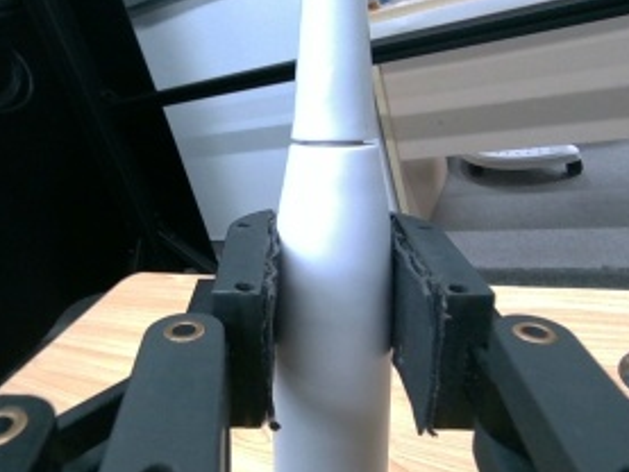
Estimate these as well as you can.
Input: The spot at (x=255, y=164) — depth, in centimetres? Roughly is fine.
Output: It's roughly 160 centimetres from the lens.
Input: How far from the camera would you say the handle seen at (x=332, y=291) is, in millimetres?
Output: 90 millimetres, roughly.
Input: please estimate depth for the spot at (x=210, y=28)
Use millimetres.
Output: It's roughly 1476 millimetres from the lens.
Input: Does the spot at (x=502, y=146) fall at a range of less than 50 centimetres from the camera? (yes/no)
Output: No.
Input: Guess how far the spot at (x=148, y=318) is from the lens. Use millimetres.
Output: 522 millimetres, roughly.
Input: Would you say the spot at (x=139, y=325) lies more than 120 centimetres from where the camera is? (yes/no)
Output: No.
